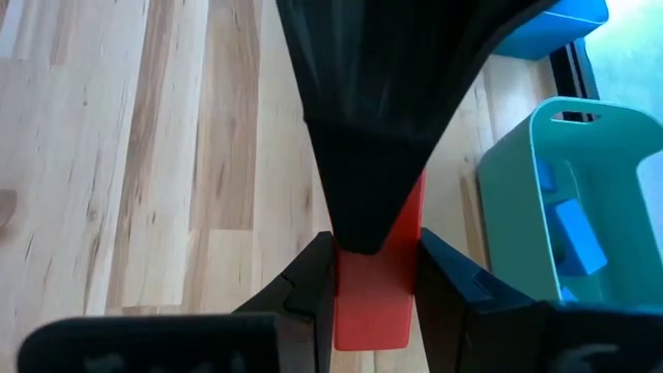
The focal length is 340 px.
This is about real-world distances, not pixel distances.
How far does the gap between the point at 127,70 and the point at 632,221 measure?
43.3 cm

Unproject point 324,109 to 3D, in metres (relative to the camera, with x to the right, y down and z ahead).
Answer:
(-0.003, -0.015, 0.064)

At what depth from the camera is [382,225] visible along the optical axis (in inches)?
3.01

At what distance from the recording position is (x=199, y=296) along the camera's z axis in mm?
225

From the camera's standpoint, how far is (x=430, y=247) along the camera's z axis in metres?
0.087

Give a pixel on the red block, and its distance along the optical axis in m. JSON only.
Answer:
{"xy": [373, 310], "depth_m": 0.095}

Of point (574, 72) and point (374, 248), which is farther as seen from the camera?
point (574, 72)

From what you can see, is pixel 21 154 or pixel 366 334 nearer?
pixel 366 334

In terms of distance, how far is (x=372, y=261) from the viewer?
90 mm

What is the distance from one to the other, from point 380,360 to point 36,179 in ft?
0.870

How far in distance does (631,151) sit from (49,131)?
459 mm

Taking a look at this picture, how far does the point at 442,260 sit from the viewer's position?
80 mm

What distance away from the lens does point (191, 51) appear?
0.268 meters

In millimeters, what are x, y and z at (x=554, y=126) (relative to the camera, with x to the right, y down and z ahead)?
(186, -52, 286)

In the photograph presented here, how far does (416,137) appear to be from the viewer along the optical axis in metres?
0.067

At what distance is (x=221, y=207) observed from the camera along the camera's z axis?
243mm

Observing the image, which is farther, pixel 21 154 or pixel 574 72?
pixel 574 72
